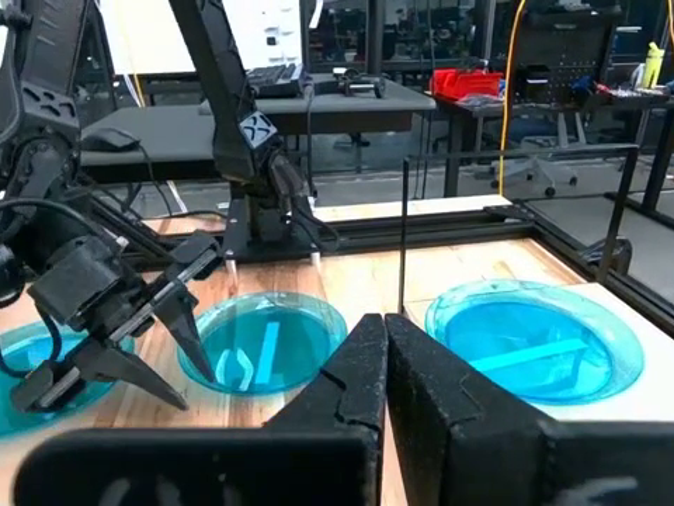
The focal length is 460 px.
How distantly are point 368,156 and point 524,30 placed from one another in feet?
5.881

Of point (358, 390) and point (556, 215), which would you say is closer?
point (358, 390)

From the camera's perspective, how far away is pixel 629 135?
3.626m

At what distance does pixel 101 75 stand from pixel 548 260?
3.126 m

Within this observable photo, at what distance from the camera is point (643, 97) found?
218.0cm

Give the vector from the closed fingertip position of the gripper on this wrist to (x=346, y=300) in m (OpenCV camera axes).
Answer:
(-0.002, 0.033, 0.392)

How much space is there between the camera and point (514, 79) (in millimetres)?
2007

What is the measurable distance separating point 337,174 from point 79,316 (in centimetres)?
330.8

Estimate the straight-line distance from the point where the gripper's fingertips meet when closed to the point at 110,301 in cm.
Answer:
28.7

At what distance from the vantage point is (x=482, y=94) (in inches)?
91.59

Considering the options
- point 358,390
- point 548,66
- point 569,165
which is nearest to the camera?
point 358,390

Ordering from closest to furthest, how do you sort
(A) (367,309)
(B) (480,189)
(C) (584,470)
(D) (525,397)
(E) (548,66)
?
(C) (584,470) < (D) (525,397) < (A) (367,309) < (E) (548,66) < (B) (480,189)

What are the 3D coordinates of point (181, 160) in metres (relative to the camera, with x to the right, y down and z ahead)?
(-0.283, -0.168, 0.836)

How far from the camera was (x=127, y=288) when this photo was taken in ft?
1.139

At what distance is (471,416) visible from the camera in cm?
6.0

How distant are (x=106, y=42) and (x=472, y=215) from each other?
104.97 inches

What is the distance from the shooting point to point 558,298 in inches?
15.75

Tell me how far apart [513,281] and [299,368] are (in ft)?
0.709

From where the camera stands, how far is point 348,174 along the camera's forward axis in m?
3.551

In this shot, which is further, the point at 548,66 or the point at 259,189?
the point at 548,66

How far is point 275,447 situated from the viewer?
3.5 centimetres

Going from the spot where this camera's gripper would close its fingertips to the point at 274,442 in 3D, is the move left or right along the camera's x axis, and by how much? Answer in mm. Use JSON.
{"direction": "left", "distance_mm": 17}

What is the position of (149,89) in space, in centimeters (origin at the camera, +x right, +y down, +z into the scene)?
(-110.3, -96.3, 268.7)

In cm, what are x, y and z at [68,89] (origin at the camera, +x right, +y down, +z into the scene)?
(-20.7, -12.6, 35.0)

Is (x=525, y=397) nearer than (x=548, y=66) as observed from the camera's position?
Yes

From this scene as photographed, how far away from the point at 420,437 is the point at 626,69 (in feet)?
9.882

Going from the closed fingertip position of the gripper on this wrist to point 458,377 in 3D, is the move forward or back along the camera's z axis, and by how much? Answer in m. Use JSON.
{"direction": "back", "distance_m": 0.037}
